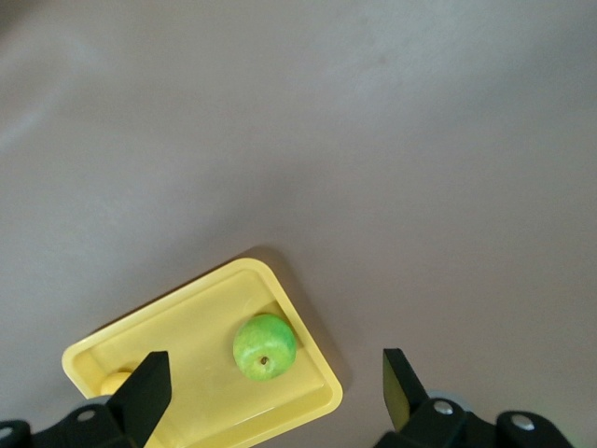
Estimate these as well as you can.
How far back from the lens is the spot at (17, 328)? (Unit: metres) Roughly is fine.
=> Maybe 0.52 metres.
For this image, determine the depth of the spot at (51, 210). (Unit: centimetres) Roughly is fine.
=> I'd estimate 47 centimetres.
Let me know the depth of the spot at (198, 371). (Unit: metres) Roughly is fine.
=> Depth: 0.54 metres.
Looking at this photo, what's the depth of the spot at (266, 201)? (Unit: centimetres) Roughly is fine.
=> Roughly 47 centimetres from the viewpoint.
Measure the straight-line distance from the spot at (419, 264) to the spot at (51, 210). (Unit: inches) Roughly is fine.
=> I'd say 20 inches.
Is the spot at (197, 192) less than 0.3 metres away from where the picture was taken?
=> no
